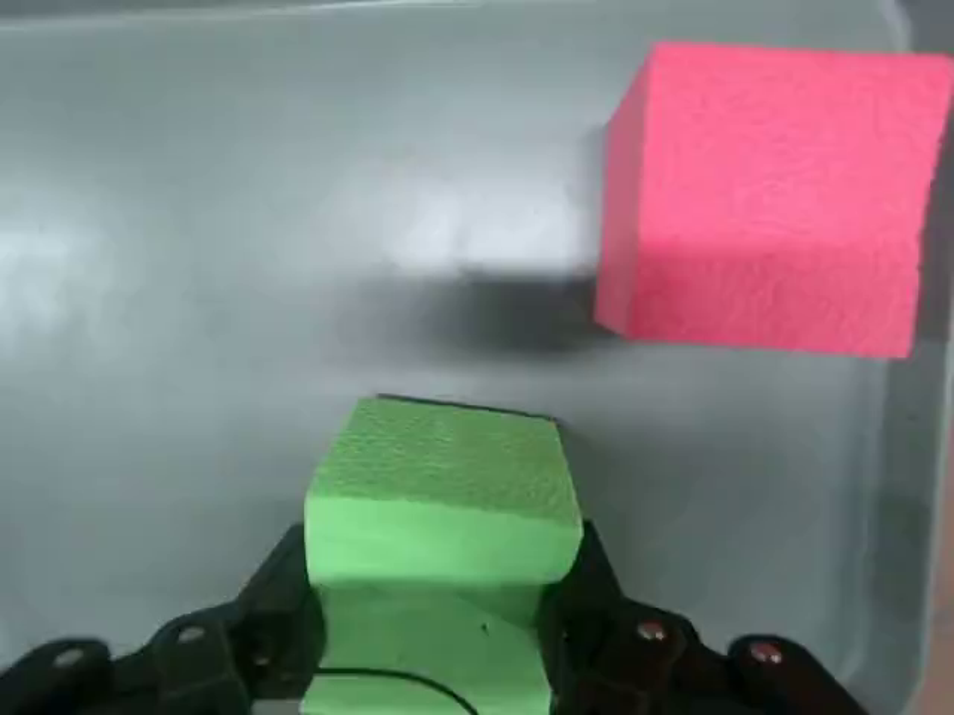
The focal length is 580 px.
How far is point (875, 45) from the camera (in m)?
0.165
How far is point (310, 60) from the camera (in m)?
0.180
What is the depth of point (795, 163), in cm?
11.6
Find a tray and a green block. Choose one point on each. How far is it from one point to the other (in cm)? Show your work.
Tray: pixel (276, 215), depth ≈ 18.7 cm
Green block: pixel (441, 514), depth ≈ 11.4 cm
Difference across the image ≈ 9.8 cm
Depth difference = 18.7 - 11.4 = 7.3 cm
Straight-line distance = sqrt(difference across the image^2 + depth difference^2) = sqrt(9.8^2 + 7.3^2) = 12.2 cm
